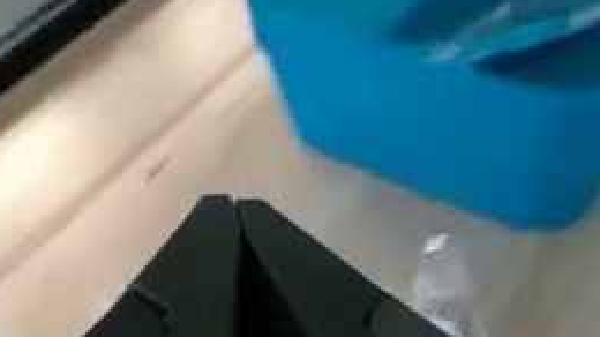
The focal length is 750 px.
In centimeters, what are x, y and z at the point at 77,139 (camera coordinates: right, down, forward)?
(-10.3, -1.3, 33.6)

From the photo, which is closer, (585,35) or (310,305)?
(310,305)

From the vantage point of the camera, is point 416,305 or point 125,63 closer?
point 416,305

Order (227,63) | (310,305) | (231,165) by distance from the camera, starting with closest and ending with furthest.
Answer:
(310,305), (231,165), (227,63)

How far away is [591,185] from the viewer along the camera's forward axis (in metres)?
0.258

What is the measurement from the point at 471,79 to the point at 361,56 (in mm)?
37

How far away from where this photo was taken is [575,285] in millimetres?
252

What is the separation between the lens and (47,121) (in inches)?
13.75

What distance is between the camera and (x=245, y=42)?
37.3 cm

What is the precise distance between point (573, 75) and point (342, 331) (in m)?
0.281

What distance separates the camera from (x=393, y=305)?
0.250 feet

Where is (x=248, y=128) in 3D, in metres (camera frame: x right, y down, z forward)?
(-0.023, -0.018, 0.326)

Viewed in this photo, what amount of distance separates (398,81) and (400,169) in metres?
0.047

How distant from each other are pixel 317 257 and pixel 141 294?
0.022 m

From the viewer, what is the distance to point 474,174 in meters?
0.257

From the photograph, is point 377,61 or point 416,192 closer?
point 377,61

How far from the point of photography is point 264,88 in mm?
343

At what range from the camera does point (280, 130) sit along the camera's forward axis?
322 millimetres

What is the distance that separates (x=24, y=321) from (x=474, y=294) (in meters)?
0.155

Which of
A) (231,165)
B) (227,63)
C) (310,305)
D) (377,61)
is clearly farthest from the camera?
(227,63)

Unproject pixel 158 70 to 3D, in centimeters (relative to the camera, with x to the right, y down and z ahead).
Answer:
(-7.1, -4.9, 36.5)

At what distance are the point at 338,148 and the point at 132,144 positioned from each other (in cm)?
9.4

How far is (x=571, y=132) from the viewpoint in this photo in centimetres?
22.5
